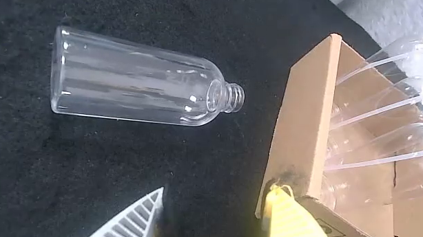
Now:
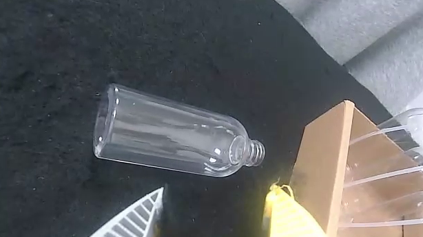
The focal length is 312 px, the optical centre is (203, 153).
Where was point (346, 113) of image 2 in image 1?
[332, 47]
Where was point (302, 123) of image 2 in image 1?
[288, 64]
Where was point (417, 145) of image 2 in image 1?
[408, 76]
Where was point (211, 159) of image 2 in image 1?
[186, 108]
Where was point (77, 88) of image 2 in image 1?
[26, 37]
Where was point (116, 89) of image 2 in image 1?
[64, 32]
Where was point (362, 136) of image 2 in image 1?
[351, 73]
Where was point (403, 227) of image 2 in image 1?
[395, 163]
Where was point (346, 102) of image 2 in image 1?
[332, 35]
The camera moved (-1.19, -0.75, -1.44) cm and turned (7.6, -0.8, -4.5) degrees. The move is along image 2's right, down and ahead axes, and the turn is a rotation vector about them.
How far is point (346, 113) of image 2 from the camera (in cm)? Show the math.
Same point in image 1: (332, 47)
Lens distortion: small
Corrected for the turn = (332, 47) rotated by (-7.6, 0.8, 4.5) degrees = (339, 101)
Disparity in y = 101 - 113 = -12 px
Pixels from centre = 101 - 153 = -52 px
Depth = (focal length × move down - pixels from centre × move ahead) / disparity = (312 × (-0.75) - (-52) × (-1.44)) / (-12) = (-234 - 74.88) / (-12) = -308.88 / (-12) = 25.7 cm
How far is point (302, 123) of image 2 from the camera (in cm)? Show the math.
Same point in image 1: (288, 64)
Lens distortion: small
Corrected for the turn = (288, 64) rotated by (-7.6, 0.8, 4.5) degrees = (295, 114)
Disparity in y = 114 - 123 = -9 px, too small to triangulate
Depth ≈ 30.5 cm
